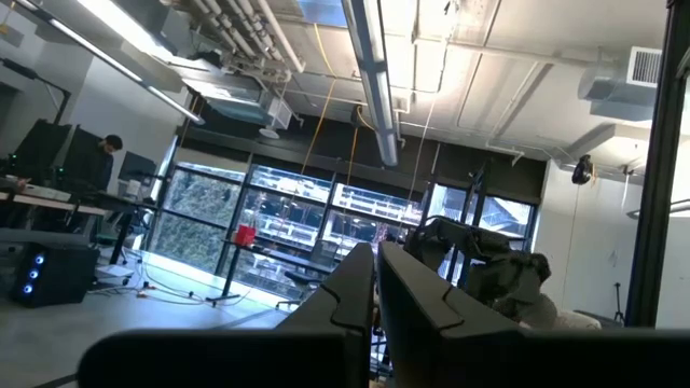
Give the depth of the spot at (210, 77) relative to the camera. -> 14.4 feet.
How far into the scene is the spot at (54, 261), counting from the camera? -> 9.6 feet.
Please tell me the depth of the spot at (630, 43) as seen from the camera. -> 8.2 feet.
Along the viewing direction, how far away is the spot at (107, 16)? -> 10.8 feet.
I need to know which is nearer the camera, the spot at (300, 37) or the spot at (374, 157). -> The spot at (300, 37).
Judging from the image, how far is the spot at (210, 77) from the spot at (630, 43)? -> 13.9 feet.
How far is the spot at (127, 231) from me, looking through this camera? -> 14.7 feet.
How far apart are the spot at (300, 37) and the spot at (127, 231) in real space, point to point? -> 10.7 feet.
